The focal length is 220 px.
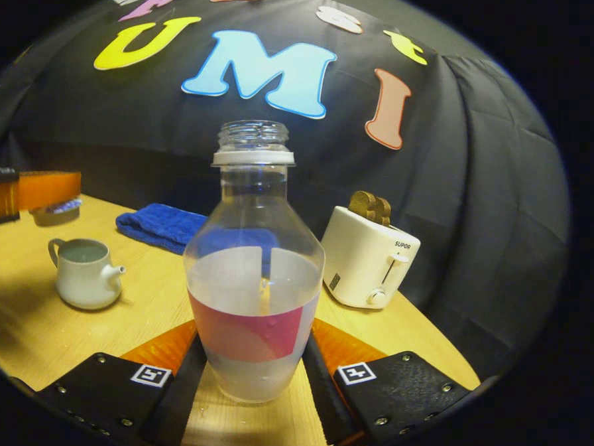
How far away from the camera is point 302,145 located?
1.529 feet

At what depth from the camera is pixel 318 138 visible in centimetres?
47.1

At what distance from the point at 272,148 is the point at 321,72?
0.539 meters

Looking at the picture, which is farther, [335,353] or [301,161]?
[301,161]

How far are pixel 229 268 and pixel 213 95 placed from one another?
48.7cm

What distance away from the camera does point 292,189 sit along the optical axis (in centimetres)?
49.5

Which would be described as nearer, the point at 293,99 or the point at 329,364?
the point at 329,364

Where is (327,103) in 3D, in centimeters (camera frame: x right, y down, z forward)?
(9.3, -33.7, 45.0)

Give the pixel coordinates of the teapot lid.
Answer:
(55, 212)

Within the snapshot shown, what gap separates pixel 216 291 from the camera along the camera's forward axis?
2.87 inches

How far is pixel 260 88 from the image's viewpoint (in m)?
0.397

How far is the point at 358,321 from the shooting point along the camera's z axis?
30.6 cm

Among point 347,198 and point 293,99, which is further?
point 347,198

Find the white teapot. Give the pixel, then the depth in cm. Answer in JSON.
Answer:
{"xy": [85, 275], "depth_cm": 11.5}

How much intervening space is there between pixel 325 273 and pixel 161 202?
0.417 meters

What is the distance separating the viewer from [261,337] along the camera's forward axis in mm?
77

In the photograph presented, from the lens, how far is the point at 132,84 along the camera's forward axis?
0.297m

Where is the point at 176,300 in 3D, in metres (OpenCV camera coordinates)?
(-0.144, 0.110, 0.212)

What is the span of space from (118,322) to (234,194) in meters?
0.204
